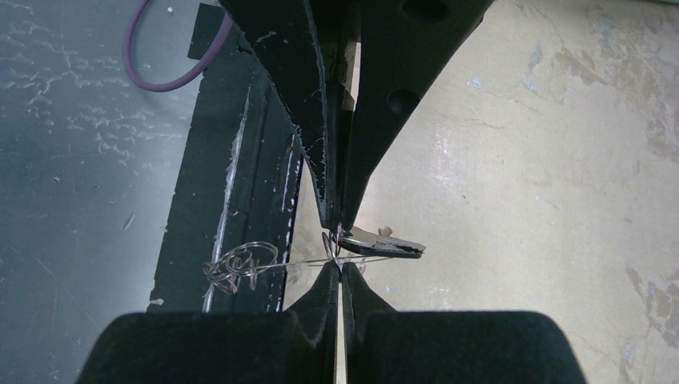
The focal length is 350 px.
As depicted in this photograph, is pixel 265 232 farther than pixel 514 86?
No

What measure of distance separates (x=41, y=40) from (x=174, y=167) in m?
0.18

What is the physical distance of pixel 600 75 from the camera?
429mm

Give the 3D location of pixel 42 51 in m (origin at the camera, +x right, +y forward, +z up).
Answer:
(-0.290, 0.329, 0.139)

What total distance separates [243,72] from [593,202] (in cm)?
40.9

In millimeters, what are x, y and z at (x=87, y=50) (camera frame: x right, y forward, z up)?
(-253, 336, 143)

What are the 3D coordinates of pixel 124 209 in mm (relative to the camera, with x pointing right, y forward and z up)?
(-199, 310, -11)

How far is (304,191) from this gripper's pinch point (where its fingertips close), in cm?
20.2

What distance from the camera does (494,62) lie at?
0.41 m

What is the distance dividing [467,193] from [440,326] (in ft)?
1.17

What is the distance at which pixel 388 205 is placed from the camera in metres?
0.35

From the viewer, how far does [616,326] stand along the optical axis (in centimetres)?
36.0

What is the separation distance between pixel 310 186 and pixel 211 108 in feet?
0.41

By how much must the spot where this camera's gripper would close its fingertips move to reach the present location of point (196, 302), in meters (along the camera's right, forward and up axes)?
(-0.128, 0.153, -0.066)

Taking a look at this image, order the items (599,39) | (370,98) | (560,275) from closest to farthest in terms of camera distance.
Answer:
1. (370,98)
2. (560,275)
3. (599,39)

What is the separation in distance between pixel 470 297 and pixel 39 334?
0.38 metres

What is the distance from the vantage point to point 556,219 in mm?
377

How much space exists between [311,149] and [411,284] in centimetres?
25.8

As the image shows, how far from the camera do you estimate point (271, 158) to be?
34.4 cm

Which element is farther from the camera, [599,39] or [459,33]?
[599,39]

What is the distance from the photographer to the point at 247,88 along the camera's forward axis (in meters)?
0.35

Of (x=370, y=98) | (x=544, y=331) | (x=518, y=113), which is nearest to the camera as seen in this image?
(x=544, y=331)

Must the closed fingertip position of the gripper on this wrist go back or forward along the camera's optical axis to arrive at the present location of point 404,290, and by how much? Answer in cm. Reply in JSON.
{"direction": "forward", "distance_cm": 18.9}

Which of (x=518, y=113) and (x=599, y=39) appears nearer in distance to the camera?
(x=518, y=113)

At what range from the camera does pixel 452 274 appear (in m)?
0.35

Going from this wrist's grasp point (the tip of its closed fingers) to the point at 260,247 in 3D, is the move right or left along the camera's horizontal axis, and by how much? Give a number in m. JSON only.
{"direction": "left", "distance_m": 0.077}

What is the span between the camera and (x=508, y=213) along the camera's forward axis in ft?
1.21
